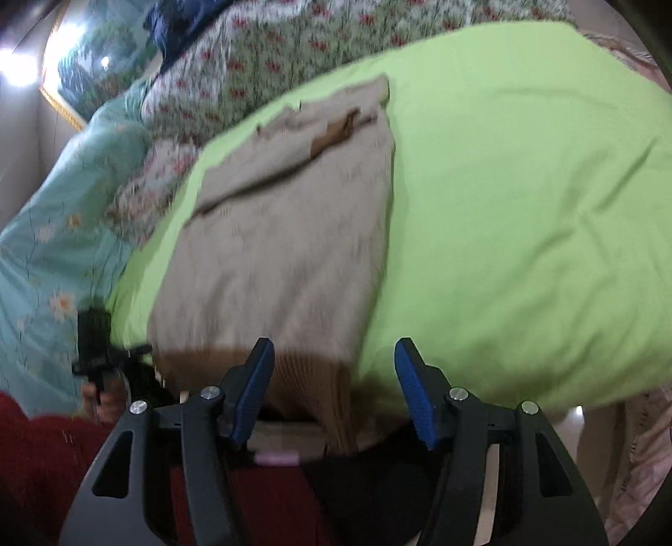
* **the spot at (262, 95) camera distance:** 60.0 centimeters
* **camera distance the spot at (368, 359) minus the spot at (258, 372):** 5.8 centimeters
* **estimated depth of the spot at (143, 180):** 67.4 centimeters
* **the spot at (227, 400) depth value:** 7.1 centimeters
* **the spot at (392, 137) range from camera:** 23.0 centimeters
